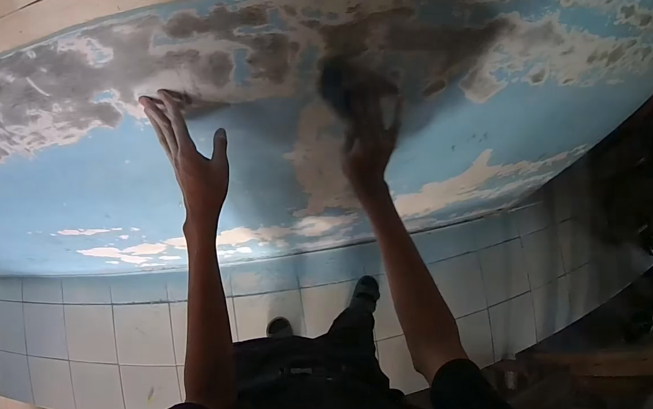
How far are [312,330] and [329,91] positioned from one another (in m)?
1.30

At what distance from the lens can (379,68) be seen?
431 mm

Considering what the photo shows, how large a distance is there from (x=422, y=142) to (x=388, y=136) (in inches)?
8.84

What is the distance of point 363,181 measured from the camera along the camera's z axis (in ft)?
1.66

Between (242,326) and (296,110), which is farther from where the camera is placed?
(242,326)

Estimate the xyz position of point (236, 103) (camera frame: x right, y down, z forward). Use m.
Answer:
(-0.119, -0.136, 0.447)

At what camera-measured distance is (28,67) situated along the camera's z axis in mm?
263

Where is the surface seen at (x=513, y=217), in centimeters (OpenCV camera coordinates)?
(107.0, 9.7, 180.5)

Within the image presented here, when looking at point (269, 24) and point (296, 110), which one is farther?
point (296, 110)

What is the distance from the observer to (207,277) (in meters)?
0.42

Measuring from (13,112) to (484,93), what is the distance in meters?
0.74

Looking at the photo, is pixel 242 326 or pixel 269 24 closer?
pixel 269 24

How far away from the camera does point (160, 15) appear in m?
0.27

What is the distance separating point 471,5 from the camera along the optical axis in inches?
13.41

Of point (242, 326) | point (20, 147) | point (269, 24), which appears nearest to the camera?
point (269, 24)

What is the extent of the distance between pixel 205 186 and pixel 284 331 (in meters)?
1.18

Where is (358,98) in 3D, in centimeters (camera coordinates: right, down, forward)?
(4.5, -13.8, 45.2)

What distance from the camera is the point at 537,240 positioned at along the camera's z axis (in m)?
1.71

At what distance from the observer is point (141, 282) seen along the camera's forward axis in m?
1.49

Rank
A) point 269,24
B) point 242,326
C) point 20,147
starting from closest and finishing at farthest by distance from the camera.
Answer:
point 269,24, point 20,147, point 242,326

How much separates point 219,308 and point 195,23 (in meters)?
0.34

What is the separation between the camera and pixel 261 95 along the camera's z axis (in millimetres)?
441

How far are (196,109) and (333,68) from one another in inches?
7.75
